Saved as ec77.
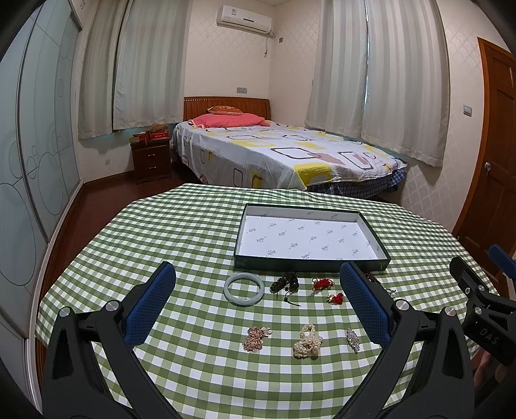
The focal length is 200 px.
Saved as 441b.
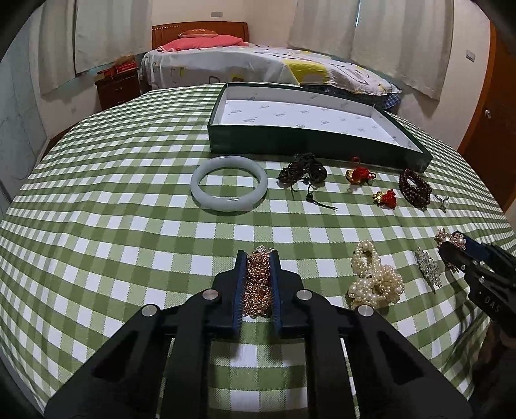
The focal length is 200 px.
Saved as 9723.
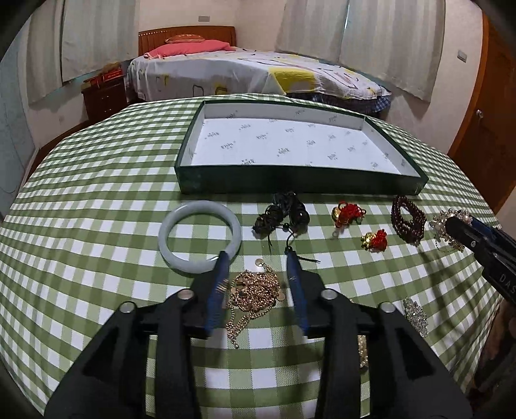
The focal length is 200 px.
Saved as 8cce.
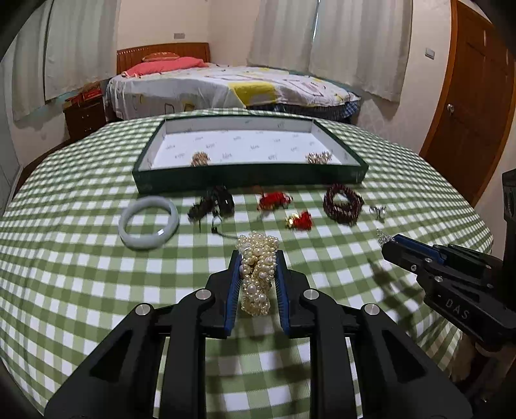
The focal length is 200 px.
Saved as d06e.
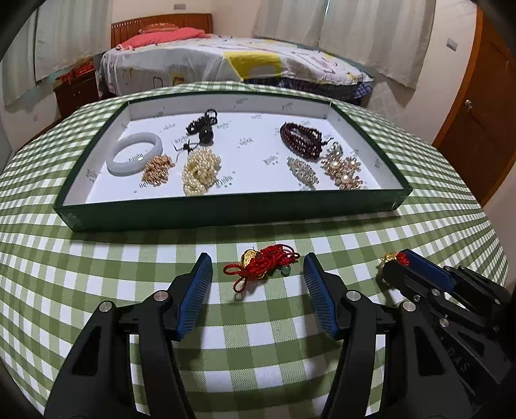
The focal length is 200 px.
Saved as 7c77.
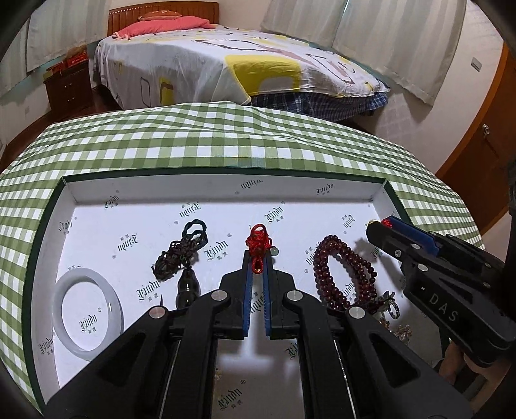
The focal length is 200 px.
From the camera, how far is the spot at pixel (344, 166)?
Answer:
Approximately 0.23 m
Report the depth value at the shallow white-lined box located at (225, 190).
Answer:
Approximately 0.16 m
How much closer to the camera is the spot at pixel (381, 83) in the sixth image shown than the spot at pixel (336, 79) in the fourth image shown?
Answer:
0.39 m
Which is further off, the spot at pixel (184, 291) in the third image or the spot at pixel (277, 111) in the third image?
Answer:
The spot at pixel (277, 111) in the third image
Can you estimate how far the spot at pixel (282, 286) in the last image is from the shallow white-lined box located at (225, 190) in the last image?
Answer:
Approximately 0.10 m
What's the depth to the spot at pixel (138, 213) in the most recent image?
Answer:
Approximately 0.14 m
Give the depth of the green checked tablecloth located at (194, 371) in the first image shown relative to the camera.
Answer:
Approximately 0.18 m
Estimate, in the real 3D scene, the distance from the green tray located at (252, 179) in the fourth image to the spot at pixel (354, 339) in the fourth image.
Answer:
Approximately 0.21 m
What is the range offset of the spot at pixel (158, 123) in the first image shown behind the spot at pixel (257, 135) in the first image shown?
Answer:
Approximately 0.55 m
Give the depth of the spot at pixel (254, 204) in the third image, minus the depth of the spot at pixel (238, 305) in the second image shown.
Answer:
0.12 m
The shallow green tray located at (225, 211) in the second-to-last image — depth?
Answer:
Approximately 0.13 m
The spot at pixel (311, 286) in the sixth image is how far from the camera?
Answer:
Approximately 0.14 m
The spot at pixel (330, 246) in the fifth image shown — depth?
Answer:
Approximately 0.15 m
